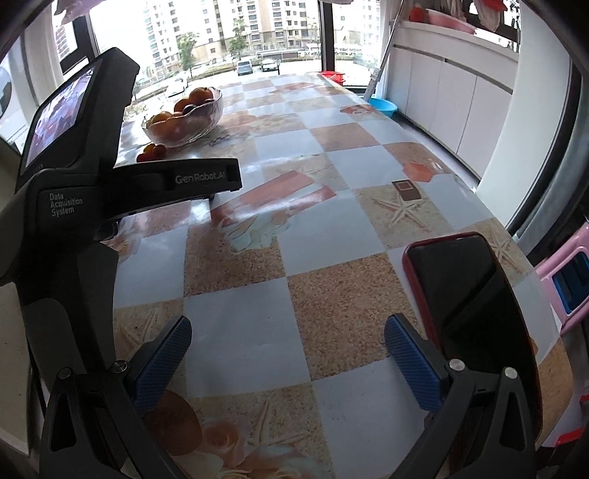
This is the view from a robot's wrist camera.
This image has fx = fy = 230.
<question>Quick one: depth of the surface at (255, 213) in cm?</question>
<answer>17.1 centimeters.</answer>
<question>Quick one: depth of the surface at (259, 265) in cm?</question>
<answer>14.2 centimeters.</answer>
<question>Quick one: depth of the surface at (419, 213) in cm?</question>
<answer>16.2 centimeters.</answer>
<question>Quick one: depth of the surface at (214, 410) in cm?</question>
<answer>8.7 centimeters.</answer>
<question>Quick one: depth of the surface at (308, 314) in cm?</question>
<answer>12.0 centimeters.</answer>
<question>Quick one: depth of the surface at (311, 253) in cm?</question>
<answer>14.6 centimeters.</answer>
<question>What depth does the camera see the surface at (321, 153) at in cm?</question>
<answer>22.0 centimeters.</answer>
<question>Distance from the surface at (259, 265) to the surface at (321, 153) in cm?</question>
<answer>13.8 centimeters.</answer>
